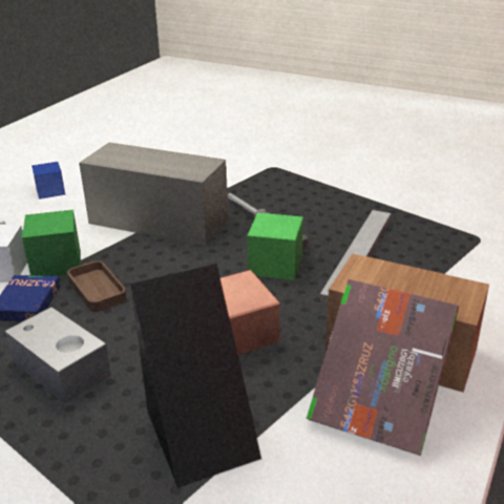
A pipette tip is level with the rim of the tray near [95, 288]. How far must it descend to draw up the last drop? Roughly 9mm.
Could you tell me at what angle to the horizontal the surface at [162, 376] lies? Roughly 57 deg.
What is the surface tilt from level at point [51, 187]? Roughly 90 deg.
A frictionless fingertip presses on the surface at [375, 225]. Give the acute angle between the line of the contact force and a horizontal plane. Roughly 89 deg.
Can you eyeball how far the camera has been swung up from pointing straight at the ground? Roughly 59 deg.
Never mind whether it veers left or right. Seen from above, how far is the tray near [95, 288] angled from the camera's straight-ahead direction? Roughly 32 deg.
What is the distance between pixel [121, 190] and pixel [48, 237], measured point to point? Roughly 104mm.
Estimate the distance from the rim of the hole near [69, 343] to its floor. Roughly 7mm.
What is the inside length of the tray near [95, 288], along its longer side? Roughly 64mm.
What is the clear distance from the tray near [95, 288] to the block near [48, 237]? Roughly 4mm.
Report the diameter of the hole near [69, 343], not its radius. Roughly 21mm.
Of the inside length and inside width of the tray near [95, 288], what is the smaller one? Roughly 32mm.
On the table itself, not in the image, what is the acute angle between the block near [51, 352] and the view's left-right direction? Roughly 43 deg.
